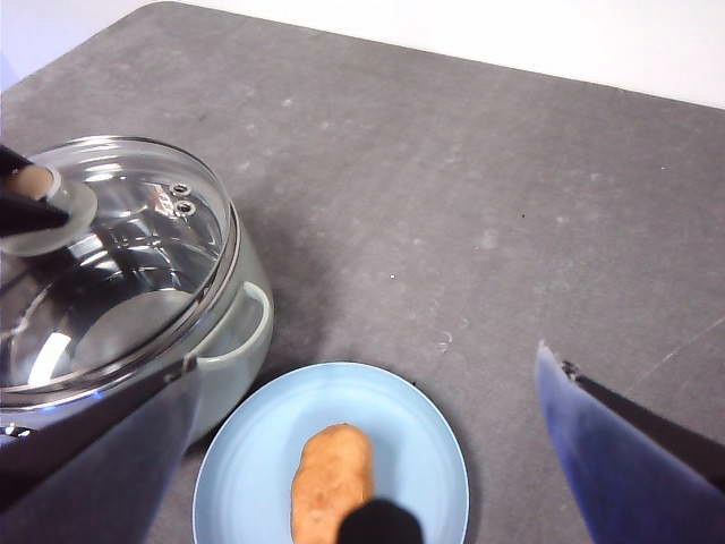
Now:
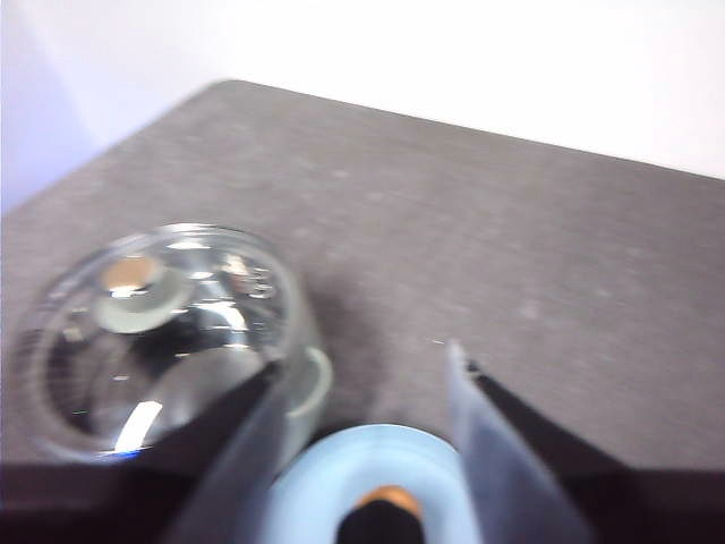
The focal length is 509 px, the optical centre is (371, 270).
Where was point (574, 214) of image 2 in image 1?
[534, 140]
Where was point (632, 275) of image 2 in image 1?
[592, 201]
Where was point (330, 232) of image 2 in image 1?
[276, 165]
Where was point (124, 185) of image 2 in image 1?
[45, 119]
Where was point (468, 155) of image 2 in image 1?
[424, 80]
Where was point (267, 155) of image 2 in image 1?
[206, 83]
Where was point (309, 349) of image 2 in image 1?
[250, 285]
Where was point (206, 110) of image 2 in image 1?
[137, 35]
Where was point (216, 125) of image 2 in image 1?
[148, 51]
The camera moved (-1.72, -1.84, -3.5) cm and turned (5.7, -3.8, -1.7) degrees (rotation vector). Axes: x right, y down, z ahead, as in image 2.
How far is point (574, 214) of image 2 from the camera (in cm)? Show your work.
In image 1: (534, 140)
Lens distortion: small
Without the rotation = (534, 140) rotated by (-5.7, 3.8, 1.7) degrees = (572, 196)
Disparity in y = 196 - 214 = -18 px
Pixels from centre = 196 - 270 = -74 px
Depth = (focal length · move down - pixels from centre · move ahead) / disparity = (509 · (-1.84) - (-74) · (-3.5)) / (-18) = (-936.56 - 259) / (-18) = -1195.56 / (-18) = 66.4 cm
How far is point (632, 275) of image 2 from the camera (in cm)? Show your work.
In image 1: (592, 201)
Lens distortion: small
Without the rotation = (592, 201) rotated by (-5.7, 3.8, 1.7) degrees = (633, 258)
Disparity in y = 258 - 275 = -17 px
Pixels from centre = 258 - 270 = -12 px
Depth = (focal length · move down - pixels from centre · move ahead) / disparity = (509 · (-1.84) - (-12) · (-3.5)) / (-17) = (-936.56 - 42) / (-17) = -978.56 / (-17) = 57.6 cm
